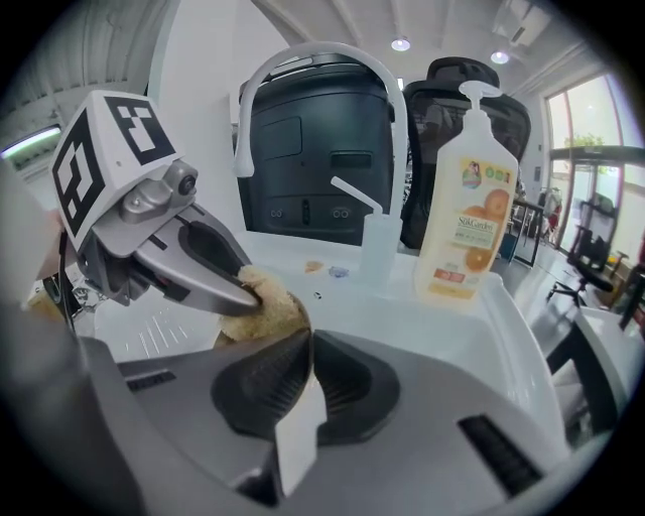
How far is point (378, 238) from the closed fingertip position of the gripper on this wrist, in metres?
0.16

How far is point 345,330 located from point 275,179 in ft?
1.62

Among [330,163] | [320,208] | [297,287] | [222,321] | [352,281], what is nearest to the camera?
[222,321]

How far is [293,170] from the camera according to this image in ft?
1.46

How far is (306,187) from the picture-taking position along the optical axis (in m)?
0.46

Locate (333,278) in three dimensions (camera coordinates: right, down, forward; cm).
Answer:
(3.3, 3.9, 27.7)

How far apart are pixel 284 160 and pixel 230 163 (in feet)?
0.61

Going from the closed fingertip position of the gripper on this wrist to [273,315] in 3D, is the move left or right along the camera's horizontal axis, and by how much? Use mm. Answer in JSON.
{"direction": "left", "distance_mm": 30}

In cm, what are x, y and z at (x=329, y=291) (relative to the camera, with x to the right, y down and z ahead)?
(2.5, 6.2, 26.9)

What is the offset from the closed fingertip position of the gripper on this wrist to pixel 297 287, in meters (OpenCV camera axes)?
(-0.028, 0.008, 0.194)

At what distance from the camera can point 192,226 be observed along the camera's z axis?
0.11m

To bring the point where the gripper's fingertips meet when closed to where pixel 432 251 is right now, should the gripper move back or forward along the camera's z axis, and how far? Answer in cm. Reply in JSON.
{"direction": "forward", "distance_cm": 6.8}

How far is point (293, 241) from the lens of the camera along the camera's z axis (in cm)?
39.1

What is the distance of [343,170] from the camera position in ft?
1.34

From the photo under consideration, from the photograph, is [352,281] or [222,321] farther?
[352,281]

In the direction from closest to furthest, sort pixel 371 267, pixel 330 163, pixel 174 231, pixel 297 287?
1. pixel 174 231
2. pixel 371 267
3. pixel 297 287
4. pixel 330 163

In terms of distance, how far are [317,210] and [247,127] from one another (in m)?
0.35

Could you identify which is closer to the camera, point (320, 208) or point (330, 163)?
point (330, 163)

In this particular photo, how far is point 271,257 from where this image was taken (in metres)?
0.36

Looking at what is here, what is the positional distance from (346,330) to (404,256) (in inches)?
7.36

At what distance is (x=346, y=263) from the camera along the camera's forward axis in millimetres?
306

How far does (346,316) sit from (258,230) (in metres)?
0.50

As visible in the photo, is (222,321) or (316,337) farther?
(222,321)

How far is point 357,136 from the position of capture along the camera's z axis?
1.173ft

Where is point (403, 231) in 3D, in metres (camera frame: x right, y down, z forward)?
(0.384, -0.113, 0.602)

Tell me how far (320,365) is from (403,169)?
0.23 metres

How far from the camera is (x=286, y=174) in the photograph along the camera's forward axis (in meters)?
0.46
